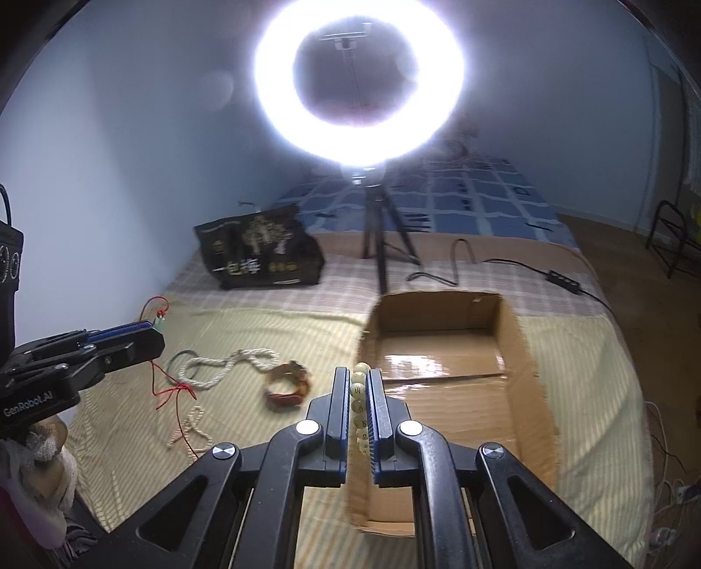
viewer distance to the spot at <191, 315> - 46.3 centimetres
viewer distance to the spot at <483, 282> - 41.6 centimetres
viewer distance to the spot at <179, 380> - 34.9 centimetres
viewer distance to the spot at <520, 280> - 40.6 centimetres
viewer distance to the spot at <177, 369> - 36.7 centimetres
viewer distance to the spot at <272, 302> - 46.1 centimetres
